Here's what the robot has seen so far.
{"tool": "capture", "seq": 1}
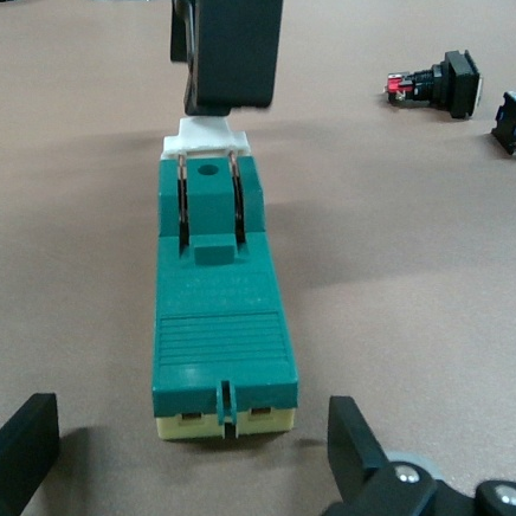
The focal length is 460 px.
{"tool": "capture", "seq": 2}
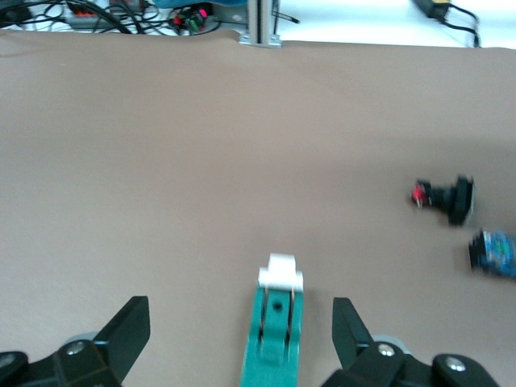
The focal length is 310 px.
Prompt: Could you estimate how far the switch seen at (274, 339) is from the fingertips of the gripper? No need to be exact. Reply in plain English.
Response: Roughly 4 inches.

